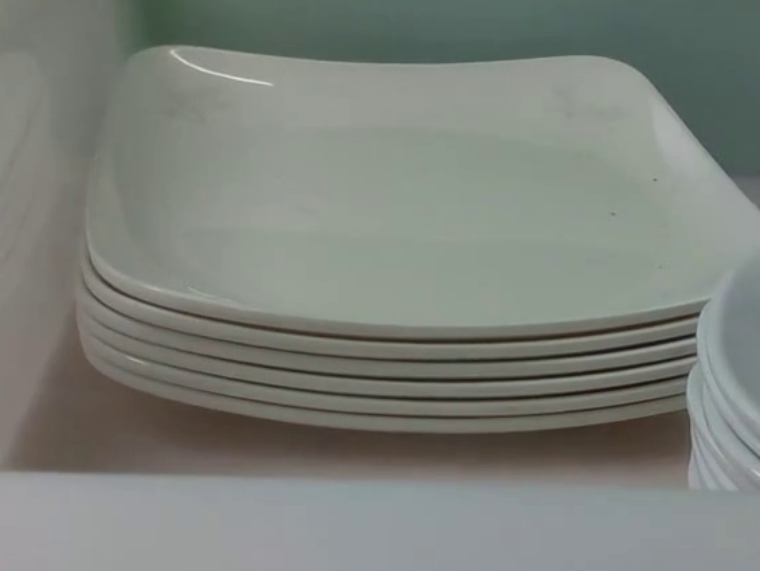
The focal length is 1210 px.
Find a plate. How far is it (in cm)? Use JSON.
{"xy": [486, 200], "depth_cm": 47.1}
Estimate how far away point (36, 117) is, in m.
0.395
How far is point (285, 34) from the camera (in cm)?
54.1
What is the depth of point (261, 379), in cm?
33.8
